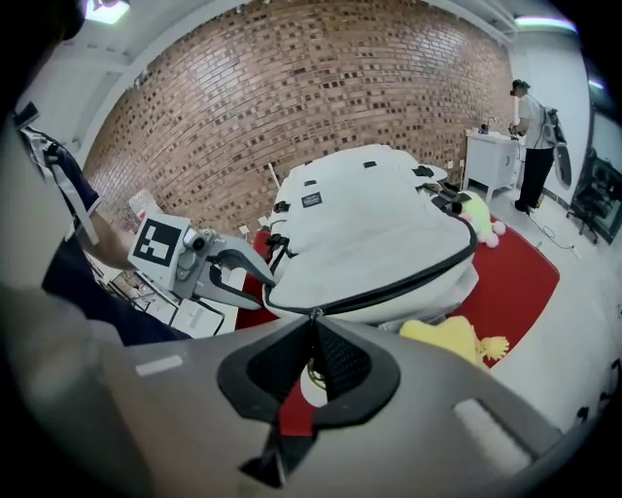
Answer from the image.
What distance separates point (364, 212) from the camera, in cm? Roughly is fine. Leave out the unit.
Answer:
25
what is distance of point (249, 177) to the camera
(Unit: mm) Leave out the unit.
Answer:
1204
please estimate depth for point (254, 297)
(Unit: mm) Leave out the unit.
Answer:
193
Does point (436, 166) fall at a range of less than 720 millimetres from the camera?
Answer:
No.
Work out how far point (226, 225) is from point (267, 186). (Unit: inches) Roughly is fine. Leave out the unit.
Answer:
25
